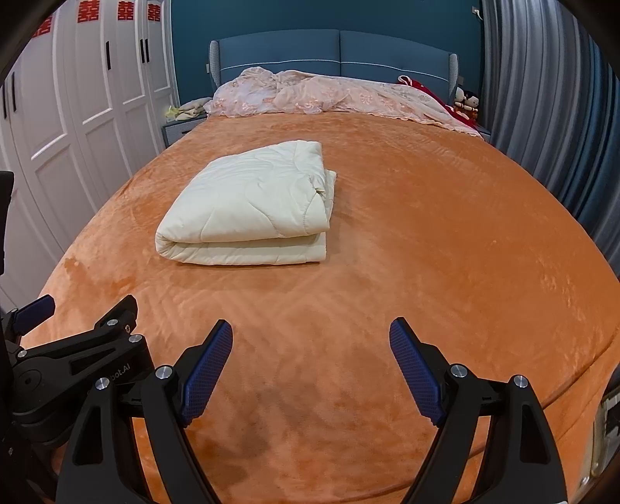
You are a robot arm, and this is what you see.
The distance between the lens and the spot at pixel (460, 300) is 29.5cm.
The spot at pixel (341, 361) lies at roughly 24.7cm from the camera.
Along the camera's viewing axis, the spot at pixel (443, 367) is 7.8cm out.
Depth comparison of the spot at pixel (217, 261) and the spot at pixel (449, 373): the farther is the spot at pixel (217, 261).
